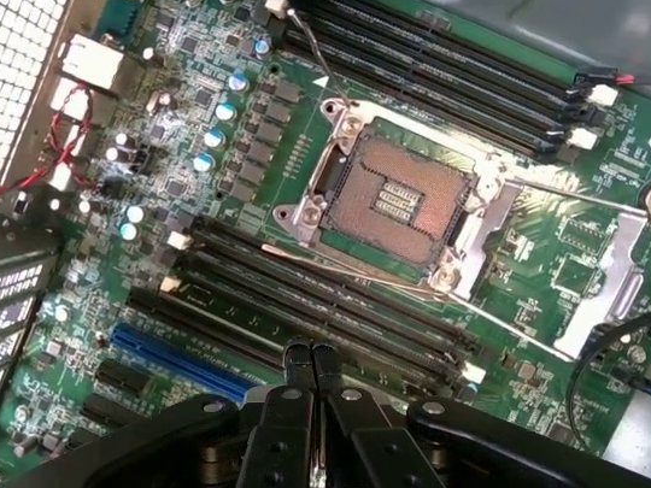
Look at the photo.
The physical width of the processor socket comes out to 0.058m.
